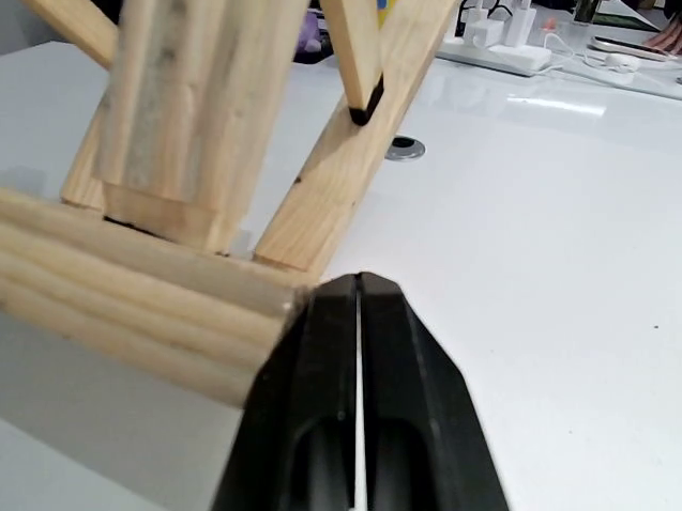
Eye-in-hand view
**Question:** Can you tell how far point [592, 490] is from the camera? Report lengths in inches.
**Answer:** 5.4 in

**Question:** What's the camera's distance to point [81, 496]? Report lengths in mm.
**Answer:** 134 mm

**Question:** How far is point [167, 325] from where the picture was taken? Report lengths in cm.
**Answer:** 8.6 cm

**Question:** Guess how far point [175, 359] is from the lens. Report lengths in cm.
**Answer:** 8.8 cm

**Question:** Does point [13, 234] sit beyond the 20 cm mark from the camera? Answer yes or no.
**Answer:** no

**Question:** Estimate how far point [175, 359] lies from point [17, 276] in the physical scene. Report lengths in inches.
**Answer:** 2.2 in

